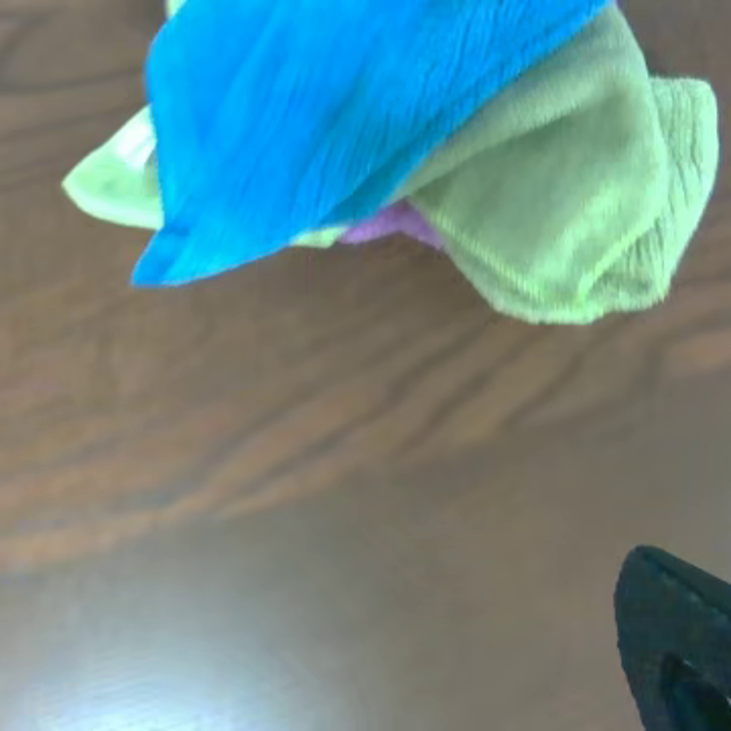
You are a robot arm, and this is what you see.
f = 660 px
my fingertips and the cloth at [313, 92]: how far apart in inches? A rough figure will do. Number only.
8
